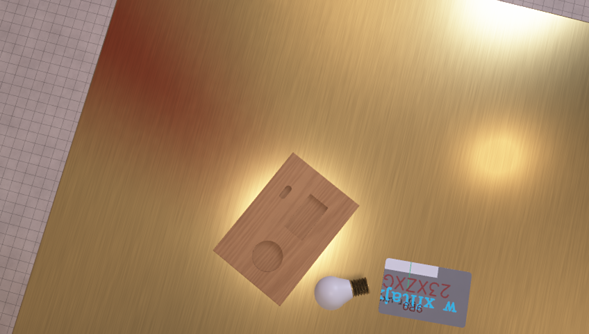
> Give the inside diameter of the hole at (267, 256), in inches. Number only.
1.2
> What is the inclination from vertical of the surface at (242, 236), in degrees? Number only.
90
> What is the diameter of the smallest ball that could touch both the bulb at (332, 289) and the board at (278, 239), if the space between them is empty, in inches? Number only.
0.6
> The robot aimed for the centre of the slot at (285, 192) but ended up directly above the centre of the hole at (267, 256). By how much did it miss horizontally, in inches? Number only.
2.5
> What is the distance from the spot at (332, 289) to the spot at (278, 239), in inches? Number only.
2.8
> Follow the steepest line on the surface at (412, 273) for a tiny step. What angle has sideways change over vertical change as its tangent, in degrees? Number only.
90
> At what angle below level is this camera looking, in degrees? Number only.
83
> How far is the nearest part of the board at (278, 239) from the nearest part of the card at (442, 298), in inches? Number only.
2.1
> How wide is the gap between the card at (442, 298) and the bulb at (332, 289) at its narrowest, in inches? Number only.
0.7
